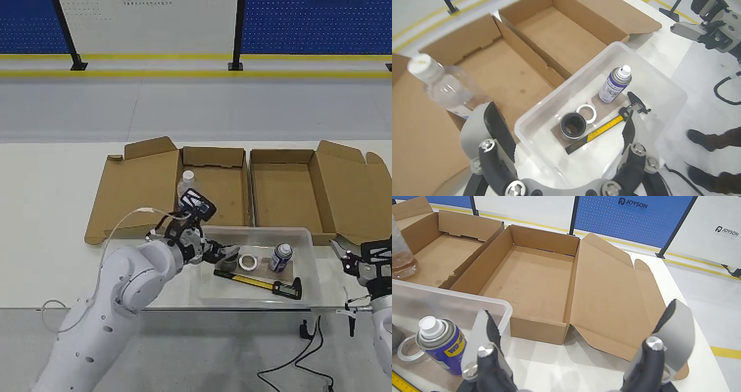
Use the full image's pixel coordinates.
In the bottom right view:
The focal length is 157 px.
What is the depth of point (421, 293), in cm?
22.3
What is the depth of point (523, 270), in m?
0.423
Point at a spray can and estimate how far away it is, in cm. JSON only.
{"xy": [443, 344], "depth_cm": 17.2}
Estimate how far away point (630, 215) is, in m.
2.123
